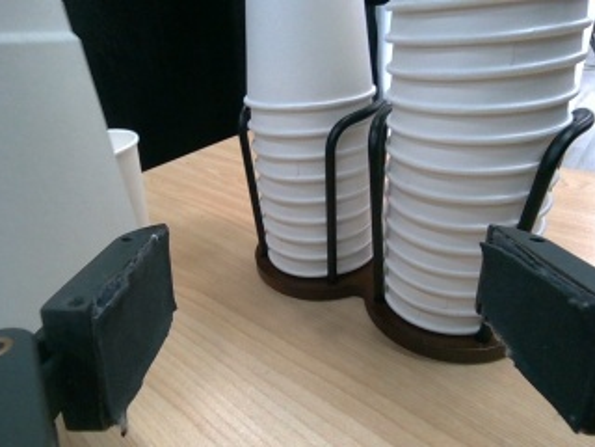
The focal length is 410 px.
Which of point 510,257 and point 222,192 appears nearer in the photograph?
point 510,257

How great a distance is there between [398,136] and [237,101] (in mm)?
1367

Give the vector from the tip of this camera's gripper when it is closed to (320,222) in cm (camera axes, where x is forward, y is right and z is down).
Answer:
(15.5, 0.9, -0.7)

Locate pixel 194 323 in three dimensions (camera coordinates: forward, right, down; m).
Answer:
(0.283, -0.073, 0.070)

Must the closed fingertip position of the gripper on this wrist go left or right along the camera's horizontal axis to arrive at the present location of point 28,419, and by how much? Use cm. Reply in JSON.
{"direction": "left", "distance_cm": 3.8}

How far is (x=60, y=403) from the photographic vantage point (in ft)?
0.207

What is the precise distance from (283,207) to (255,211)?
39 mm

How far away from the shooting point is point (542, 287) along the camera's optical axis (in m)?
0.075

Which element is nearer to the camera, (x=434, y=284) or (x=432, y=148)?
(x=432, y=148)

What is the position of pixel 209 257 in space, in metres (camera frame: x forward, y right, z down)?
(0.353, -0.078, 0.030)

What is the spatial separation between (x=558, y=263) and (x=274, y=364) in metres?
0.196

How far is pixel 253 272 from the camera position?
0.327m

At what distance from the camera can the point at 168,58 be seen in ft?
4.131

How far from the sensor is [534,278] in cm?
7.7

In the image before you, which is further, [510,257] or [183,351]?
[183,351]

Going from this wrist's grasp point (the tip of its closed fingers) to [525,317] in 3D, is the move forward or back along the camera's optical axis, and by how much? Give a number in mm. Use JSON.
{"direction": "back", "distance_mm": 32}

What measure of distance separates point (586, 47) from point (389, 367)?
18.4cm

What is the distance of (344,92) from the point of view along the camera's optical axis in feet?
0.781

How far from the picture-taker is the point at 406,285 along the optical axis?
24.0 cm

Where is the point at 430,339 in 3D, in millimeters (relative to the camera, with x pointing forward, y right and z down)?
(236, 77, 67)

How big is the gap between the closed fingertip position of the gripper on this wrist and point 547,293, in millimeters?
55

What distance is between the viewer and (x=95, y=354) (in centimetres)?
6.2

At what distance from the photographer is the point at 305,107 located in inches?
9.21

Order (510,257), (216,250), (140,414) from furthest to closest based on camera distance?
1. (216,250)
2. (140,414)
3. (510,257)

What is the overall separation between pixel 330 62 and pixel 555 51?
111 mm

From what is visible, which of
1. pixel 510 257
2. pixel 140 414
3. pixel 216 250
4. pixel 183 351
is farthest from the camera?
pixel 216 250

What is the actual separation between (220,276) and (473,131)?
0.221 m
